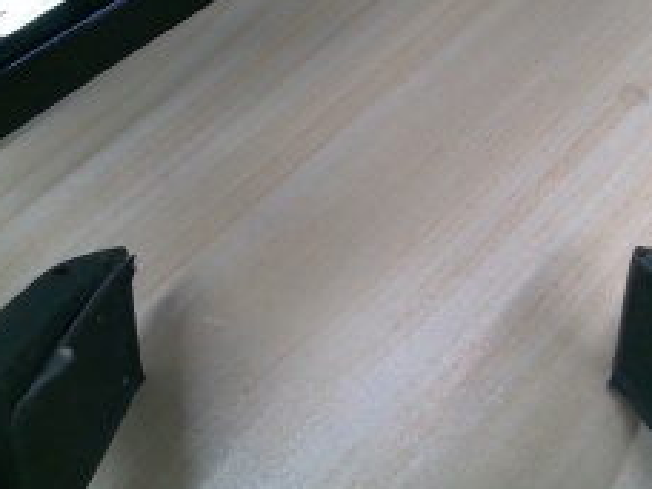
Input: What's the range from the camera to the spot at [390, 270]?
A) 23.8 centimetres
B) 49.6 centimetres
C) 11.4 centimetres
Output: C) 11.4 centimetres
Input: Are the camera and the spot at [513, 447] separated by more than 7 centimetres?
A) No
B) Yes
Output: B) Yes
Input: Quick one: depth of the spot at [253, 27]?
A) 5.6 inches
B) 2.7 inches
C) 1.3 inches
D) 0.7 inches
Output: A) 5.6 inches
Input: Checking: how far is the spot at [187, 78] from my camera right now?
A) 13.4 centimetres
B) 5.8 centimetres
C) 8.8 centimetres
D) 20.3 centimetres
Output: A) 13.4 centimetres
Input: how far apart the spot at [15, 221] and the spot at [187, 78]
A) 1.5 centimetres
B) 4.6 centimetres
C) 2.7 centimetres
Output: B) 4.6 centimetres
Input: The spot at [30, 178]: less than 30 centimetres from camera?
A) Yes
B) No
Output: A) Yes
